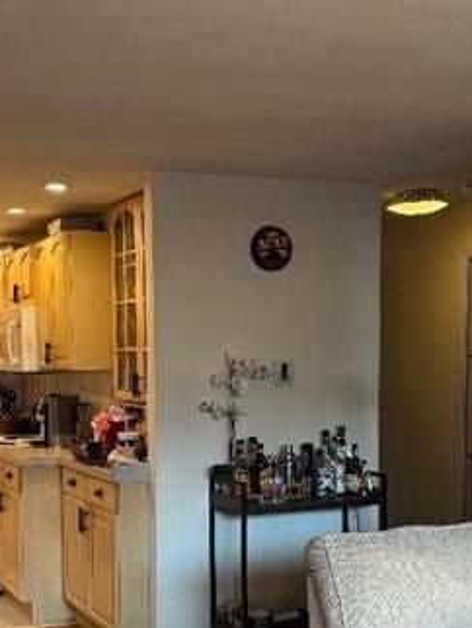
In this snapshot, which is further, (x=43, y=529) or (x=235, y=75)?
(x=43, y=529)

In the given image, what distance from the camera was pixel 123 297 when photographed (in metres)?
5.60

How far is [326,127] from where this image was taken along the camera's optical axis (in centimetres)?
402

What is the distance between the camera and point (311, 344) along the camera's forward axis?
17.2 feet

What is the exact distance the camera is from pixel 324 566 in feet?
9.26

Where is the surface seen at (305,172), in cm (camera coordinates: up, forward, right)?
(67, 503, 33)

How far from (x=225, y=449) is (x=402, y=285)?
227 centimetres

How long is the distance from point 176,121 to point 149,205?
1.06m

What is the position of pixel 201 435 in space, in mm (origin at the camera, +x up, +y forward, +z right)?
(-599, 4934, -167)

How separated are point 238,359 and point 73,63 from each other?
224 centimetres

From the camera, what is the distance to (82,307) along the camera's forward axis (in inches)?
227

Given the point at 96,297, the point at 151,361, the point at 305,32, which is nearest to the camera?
the point at 305,32

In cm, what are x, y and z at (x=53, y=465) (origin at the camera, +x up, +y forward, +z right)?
(-84, 558, -102)

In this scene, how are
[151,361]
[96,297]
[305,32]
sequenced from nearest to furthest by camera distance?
1. [305,32]
2. [151,361]
3. [96,297]

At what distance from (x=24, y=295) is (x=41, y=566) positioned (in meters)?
1.98

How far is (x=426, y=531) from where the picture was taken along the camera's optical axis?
2988mm

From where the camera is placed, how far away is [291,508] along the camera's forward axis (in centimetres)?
458

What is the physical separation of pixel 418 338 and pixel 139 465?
2437mm

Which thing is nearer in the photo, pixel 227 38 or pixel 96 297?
pixel 227 38

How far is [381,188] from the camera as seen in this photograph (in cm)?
552

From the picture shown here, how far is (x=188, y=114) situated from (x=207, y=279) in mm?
1365

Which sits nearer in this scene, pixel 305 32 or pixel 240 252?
pixel 305 32

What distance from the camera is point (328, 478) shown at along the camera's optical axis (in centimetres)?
477
